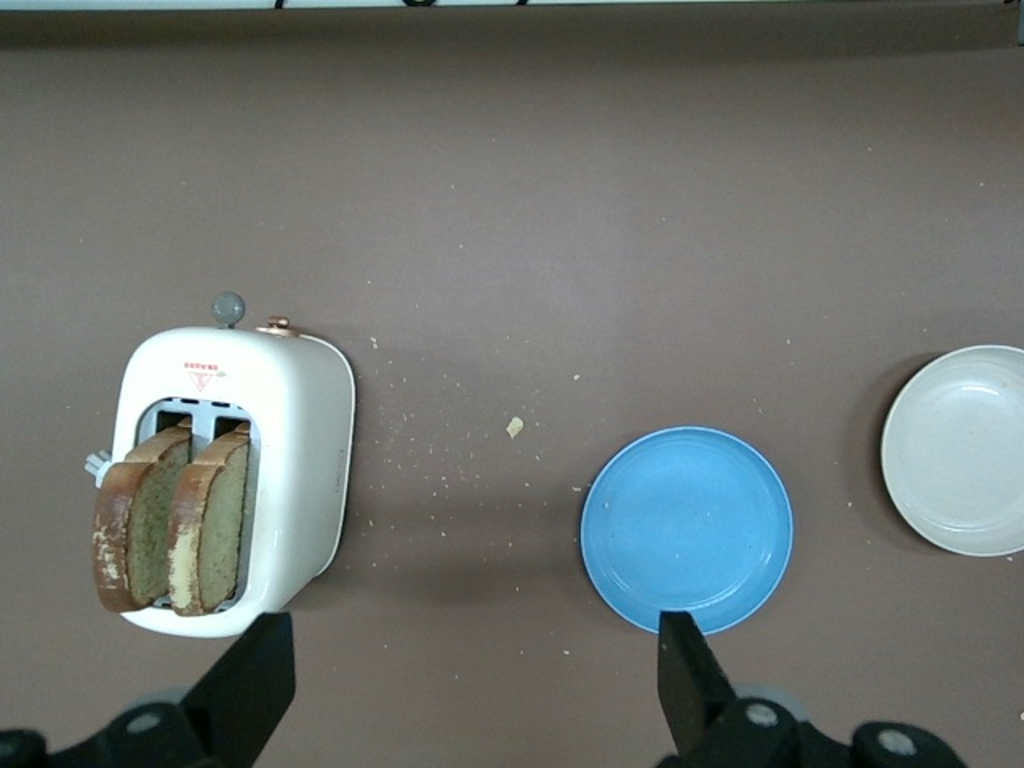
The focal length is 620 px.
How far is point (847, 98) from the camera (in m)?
0.58
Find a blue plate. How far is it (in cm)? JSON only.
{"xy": [688, 530], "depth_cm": 59.4}
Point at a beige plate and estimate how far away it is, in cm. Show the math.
Pixel: (960, 453)
Edge pixels: (952, 352), (952, 551)
Size in the image = 551 − 352 = 199 px
True size ≈ 18.7 cm
Distance = focal length × true size / size in the image = 620 × 18.7 / 199 = 58.3 cm
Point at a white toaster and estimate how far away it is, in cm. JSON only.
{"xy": [298, 464], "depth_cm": 44.8}
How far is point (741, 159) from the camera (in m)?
0.59
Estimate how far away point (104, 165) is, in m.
0.58
